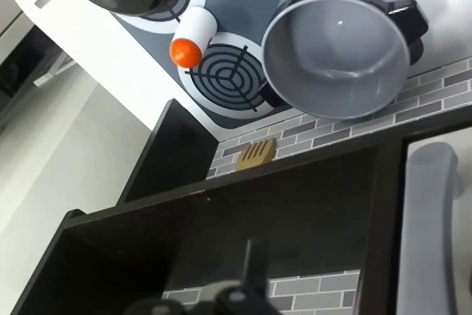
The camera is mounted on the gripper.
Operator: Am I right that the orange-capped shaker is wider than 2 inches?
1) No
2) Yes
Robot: 1
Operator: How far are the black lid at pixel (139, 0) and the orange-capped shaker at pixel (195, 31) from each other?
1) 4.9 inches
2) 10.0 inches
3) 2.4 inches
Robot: 3
